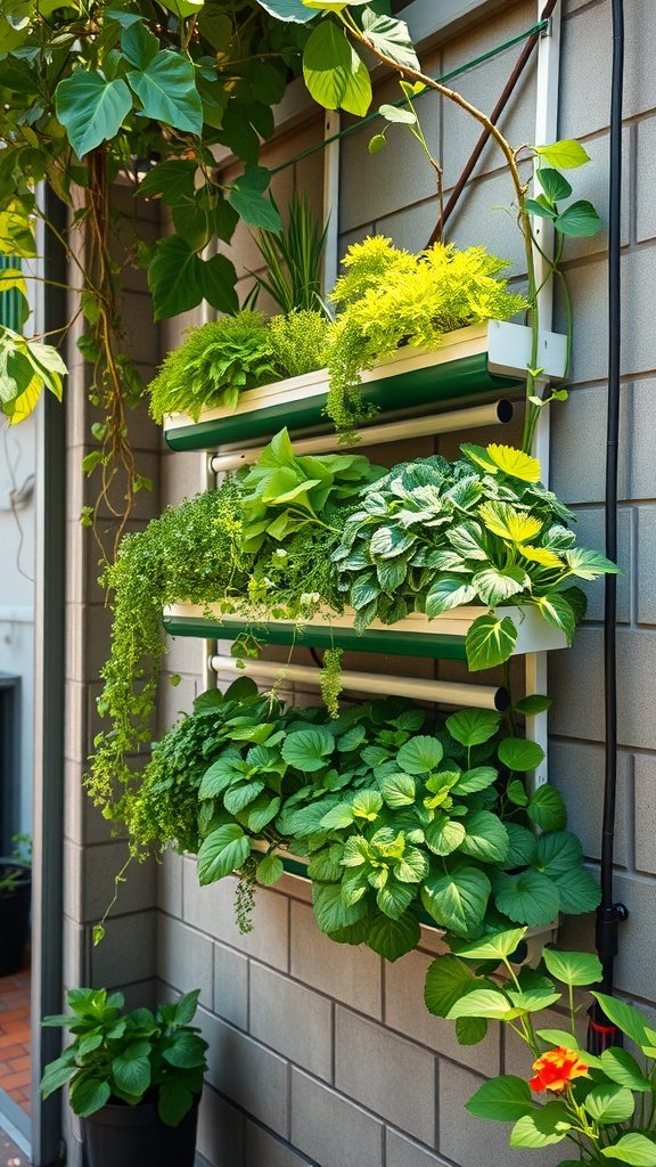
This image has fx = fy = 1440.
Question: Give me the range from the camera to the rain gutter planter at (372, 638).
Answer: ~2.76m

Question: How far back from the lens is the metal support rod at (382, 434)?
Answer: ~3.03m

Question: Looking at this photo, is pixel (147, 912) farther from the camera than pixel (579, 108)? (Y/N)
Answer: Y

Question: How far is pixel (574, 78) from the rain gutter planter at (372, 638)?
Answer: ~1.15m

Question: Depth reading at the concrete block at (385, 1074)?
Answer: ~3.19m

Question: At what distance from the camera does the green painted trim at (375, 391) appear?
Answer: ~2.84m

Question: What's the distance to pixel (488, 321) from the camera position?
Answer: ~2.62m

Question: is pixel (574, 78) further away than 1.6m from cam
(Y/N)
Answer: Y

